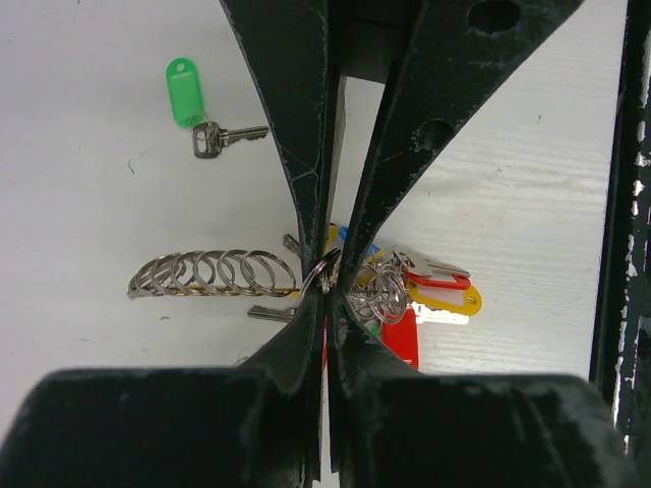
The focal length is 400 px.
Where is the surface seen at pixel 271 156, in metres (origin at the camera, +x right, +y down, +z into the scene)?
(-0.039, -0.057, 0.259)

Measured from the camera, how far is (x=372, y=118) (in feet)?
0.83

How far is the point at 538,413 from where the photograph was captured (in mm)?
32

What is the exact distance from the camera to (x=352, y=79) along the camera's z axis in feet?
0.83

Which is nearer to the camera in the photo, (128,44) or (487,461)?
(487,461)

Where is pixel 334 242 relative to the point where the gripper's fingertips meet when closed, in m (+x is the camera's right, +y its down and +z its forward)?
(0.004, -0.020, 0.095)

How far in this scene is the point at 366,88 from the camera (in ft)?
0.83

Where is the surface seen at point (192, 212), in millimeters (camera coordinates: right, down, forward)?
(-92, -20, 263)

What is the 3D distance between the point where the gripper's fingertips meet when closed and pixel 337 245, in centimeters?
9.6

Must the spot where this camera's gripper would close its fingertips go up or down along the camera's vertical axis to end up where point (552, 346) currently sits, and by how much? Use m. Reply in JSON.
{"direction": "down", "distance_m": 0.043}

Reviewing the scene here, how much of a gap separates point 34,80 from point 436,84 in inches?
12.52

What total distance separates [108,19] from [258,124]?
133mm

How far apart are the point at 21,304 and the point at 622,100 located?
0.42 metres

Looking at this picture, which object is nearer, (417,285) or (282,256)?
(417,285)

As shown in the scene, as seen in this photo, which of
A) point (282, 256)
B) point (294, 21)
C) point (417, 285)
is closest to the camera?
point (294, 21)

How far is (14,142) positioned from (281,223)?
7.95 inches

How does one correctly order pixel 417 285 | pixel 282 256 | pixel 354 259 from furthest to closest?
pixel 282 256, pixel 417 285, pixel 354 259

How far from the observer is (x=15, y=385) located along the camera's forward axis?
0.27 metres

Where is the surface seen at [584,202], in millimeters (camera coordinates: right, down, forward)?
(153, -24, 238)

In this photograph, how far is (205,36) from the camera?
0.27m

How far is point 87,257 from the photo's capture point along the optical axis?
0.27 m

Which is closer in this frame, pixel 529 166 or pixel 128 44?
pixel 529 166

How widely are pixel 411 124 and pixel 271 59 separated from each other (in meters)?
0.03

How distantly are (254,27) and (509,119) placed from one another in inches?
8.43

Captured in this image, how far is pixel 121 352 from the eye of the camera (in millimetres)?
266

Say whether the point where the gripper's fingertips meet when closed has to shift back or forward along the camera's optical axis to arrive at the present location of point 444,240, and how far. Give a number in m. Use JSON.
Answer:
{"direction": "forward", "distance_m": 0.097}

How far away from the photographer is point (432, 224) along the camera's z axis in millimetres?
247
